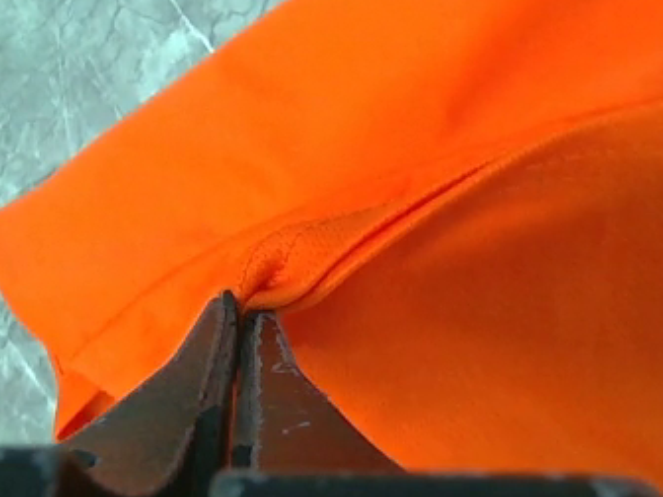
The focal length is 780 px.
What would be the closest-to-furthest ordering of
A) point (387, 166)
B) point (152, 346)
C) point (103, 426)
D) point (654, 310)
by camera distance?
point (103, 426), point (654, 310), point (387, 166), point (152, 346)

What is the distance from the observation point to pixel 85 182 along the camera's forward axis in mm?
229

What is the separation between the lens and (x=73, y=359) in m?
0.23

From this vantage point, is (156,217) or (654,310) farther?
(156,217)

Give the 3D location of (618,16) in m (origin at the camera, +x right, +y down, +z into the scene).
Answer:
(0.064, -0.052, 0.175)

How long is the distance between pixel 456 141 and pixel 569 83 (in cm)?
2.9

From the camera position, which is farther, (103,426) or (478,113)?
(478,113)

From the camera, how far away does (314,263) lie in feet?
0.54

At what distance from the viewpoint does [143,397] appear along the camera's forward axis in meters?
0.10

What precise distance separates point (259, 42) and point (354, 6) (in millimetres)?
29

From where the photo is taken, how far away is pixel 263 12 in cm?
21.7

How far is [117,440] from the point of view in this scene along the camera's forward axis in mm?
81

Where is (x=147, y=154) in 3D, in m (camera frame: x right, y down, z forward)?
(-0.054, -0.027, 0.223)

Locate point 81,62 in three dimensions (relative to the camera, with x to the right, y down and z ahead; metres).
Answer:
(-0.081, -0.061, 0.244)

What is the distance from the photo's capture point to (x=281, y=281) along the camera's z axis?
0.525 ft

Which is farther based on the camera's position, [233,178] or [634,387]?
[233,178]

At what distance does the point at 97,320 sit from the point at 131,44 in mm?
86

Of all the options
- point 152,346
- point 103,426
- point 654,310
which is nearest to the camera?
point 103,426

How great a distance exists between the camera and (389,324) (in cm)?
18.6

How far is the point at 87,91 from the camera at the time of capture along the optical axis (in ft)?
0.80

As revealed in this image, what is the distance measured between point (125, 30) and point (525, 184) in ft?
0.44

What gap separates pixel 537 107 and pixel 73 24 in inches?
5.92

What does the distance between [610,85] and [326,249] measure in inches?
2.91
